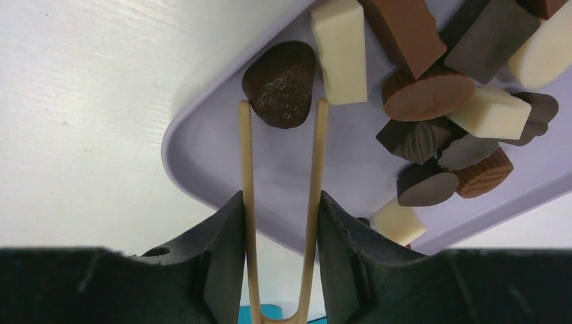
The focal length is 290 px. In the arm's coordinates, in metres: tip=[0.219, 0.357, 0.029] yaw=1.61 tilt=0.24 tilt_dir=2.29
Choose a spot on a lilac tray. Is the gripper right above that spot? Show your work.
Lilac tray: pixel (199, 150)
Going straight down, the gripper lands at: (275, 172)
Offset right in the picture ≈ -0.038 m
Offset up in the picture ≈ 0.021 m
Picture right, in the arm's axes = (cos(yaw), sin(yaw)) = (cos(1.61), sin(1.61)) = (-0.039, 0.999)
Picture up, in the arm's axes = (-sin(yaw), cos(yaw)) = (-0.999, -0.039)
Move = offset right × picture right + offset up × picture up = -0.038 × (-0.039, 0.999) + 0.021 × (-0.999, -0.039) = (-0.019, -0.039) m
Goal = tip + move = (0.219, 0.357) + (-0.019, -0.039) = (0.200, 0.318) m
Distance to move = √((-0.019)² + (-0.039)²) = 0.043 m
Lined up (within 0.02 m)? 0.043 ≥ 0.02, so no
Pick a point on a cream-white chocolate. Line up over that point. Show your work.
Cream-white chocolate: pixel (338, 27)
Going straight down, the gripper lands at: (275, 172)
Offset right in the picture ≈ 0.019 m
Offset up in the picture ≈ 0.081 m
Picture right, in the arm's axes = (cos(yaw), sin(yaw)) = (cos(1.61), sin(1.61)) = (-0.039, 0.999)
Picture up, in the arm's axes = (-sin(yaw), cos(yaw)) = (-0.999, -0.039)
Move = offset right × picture right + offset up × picture up = 0.019 × (-0.039, 0.999) + 0.081 × (-0.999, -0.039) = (-0.082, 0.016) m
Goal = tip + move = (0.219, 0.357) + (-0.082, 0.016) = (0.137, 0.373) m
Distance to move = √((-0.082)² + 0.016²) = 0.084 m
Lined up before moving (within 0.02 m)? 0.084 ≥ 0.02, so no
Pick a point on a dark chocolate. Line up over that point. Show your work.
Dark chocolate: pixel (491, 26)
Going straight down, the gripper lands at: (275, 172)
Offset right in the picture ≈ 0.077 m
Offset up in the picture ≈ 0.079 m
Picture right, in the arm's axes = (cos(yaw), sin(yaw)) = (cos(1.61), sin(1.61)) = (-0.039, 0.999)
Picture up, in the arm's axes = (-sin(yaw), cos(yaw)) = (-0.999, -0.039)
Move = offset right × picture right + offset up × picture up = 0.077 × (-0.039, 0.999) + 0.079 × (-0.999, -0.039) = (-0.082, 0.074) m
Goal = tip + move = (0.219, 0.357) + (-0.082, 0.074) = (0.137, 0.431) m
Distance to move = √((-0.082)² + 0.074²) = 0.110 m
Lined up before moving (within 0.02 m)? 0.110 ≥ 0.02, so no
